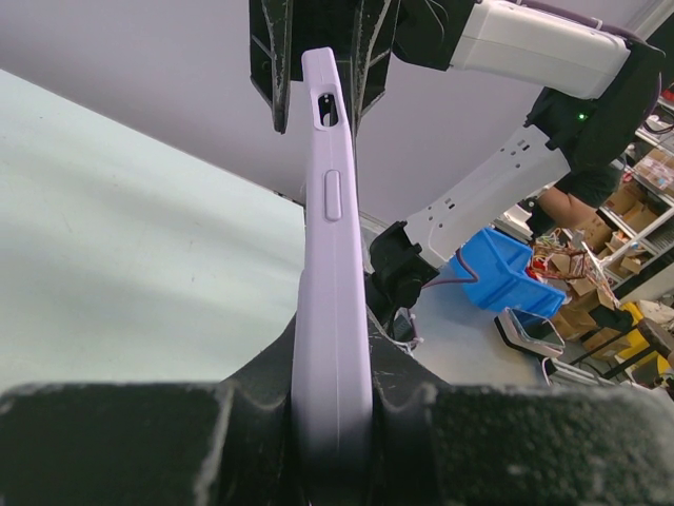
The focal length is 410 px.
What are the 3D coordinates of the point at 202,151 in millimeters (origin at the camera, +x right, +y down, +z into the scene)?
(-249, -189, 741)

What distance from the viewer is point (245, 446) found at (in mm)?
43

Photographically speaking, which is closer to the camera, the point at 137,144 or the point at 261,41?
the point at 261,41

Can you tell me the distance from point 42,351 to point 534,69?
19.37 inches

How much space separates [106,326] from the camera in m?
0.381

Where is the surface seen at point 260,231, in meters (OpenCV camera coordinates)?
(-0.123, -0.038, 0.633)

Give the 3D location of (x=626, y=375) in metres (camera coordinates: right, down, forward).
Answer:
(2.244, 0.941, 3.202)

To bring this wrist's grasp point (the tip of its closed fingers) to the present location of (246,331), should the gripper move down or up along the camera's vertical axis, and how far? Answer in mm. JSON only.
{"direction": "down", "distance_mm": 69}

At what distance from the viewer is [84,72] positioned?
0.631 metres

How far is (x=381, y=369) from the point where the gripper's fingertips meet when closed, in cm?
6.6

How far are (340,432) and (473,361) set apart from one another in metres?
0.703

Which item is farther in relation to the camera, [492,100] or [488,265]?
[488,265]

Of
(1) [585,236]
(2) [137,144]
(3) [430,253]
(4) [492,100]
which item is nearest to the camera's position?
(3) [430,253]

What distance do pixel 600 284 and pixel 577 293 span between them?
0.636ft

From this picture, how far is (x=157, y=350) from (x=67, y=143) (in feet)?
1.066

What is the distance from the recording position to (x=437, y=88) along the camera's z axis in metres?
0.724

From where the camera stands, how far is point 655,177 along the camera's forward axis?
3511mm

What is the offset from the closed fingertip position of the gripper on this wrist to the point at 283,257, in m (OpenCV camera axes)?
(-0.083, -0.015, 0.468)

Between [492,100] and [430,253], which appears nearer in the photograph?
[430,253]

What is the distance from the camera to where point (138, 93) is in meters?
0.663

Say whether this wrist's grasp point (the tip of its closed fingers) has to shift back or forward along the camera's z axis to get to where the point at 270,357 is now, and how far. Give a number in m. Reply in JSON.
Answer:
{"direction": "back", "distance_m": 0.058}

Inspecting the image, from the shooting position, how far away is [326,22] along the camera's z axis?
0.236 meters

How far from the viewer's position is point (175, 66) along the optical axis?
25.54 inches

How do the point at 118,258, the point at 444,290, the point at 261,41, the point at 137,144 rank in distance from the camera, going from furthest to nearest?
the point at 444,290, the point at 137,144, the point at 118,258, the point at 261,41

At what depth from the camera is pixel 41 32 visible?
591mm

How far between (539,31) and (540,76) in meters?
0.043

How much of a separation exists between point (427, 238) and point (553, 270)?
3680mm
